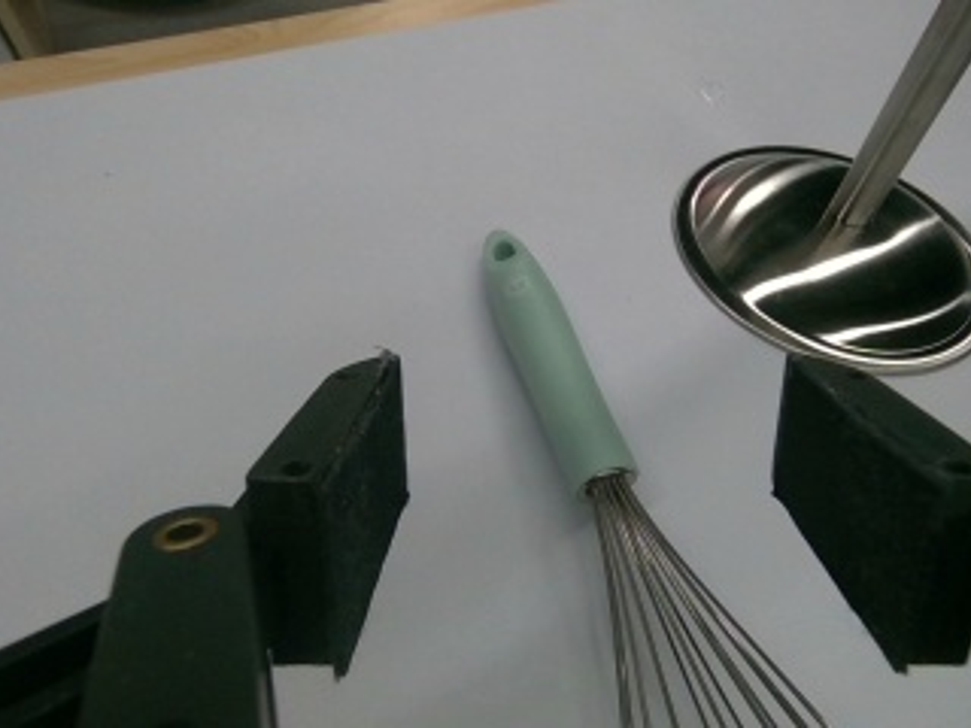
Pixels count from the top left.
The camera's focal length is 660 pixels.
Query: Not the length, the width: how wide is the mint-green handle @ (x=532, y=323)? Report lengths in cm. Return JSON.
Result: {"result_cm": 2.3}
